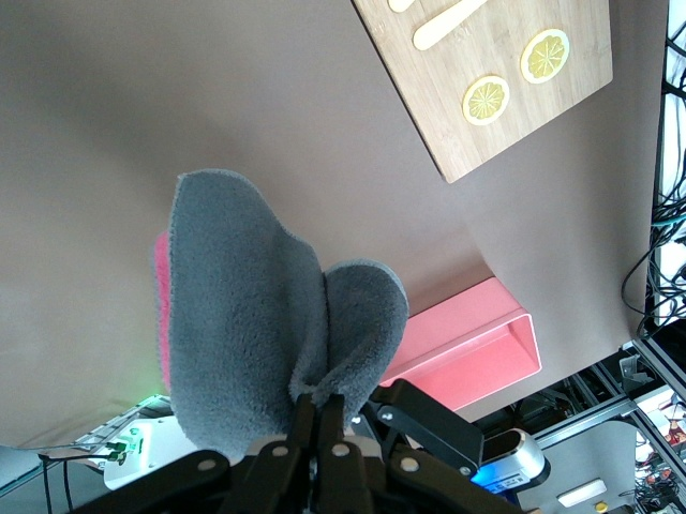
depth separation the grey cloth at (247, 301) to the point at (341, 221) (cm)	41.7
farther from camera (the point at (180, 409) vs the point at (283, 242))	point at (283, 242)
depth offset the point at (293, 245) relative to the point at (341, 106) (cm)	-27.7
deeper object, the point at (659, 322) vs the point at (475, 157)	point at (659, 322)
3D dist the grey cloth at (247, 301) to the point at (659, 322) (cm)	133.3
